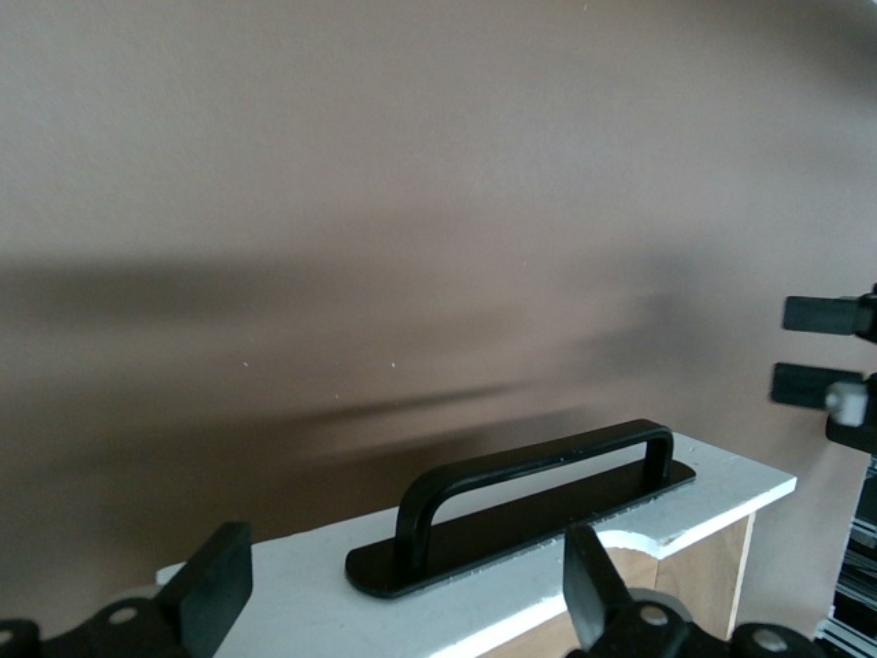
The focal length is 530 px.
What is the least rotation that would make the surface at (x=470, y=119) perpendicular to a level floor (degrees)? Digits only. 90
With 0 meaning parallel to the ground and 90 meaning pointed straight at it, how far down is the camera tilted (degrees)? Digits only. 52
